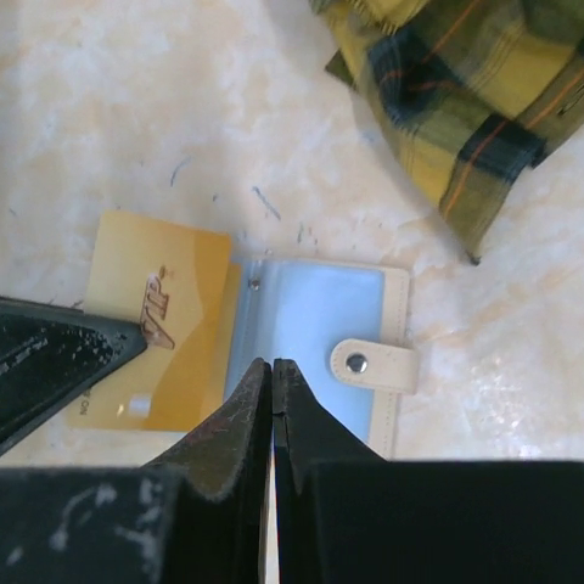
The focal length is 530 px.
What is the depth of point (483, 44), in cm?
25.9
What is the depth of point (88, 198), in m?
0.303
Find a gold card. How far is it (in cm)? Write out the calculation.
Position in the image: (158, 274)
Edges: (141, 429), (172, 224)
Span in pixels = √((172 - 141)² + (429 - 224)²) = 207 px
Physical span ≈ 8.3 cm
Depth = focal length · physical span / span in pixels = 530 · 8.3 / 207 = 21.3 cm
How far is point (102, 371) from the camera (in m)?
0.196
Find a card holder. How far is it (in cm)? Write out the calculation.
Position in the image: (323, 309)
Edges: (232, 341), (417, 365)
Span in pixels = √((417 - 232)² + (365 - 341)²) = 187 px
Physical span ≈ 9.4 cm
Depth = focal length · physical span / span in pixels = 530 · 9.4 / 187 = 26.6 cm
